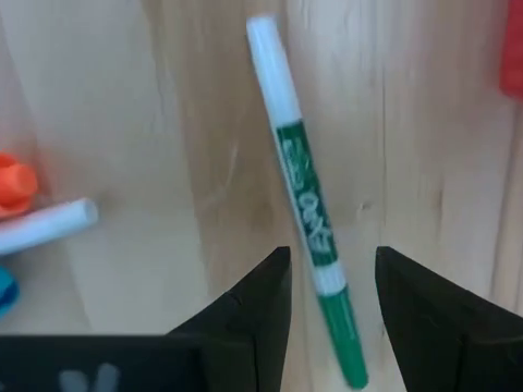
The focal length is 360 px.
Input: Along the tool's pointing axis, how far past the tip is the thin green-and-white marker at column 304, row 207, in cm? Round it. Say it as you would aloud.
Output: one centimetre
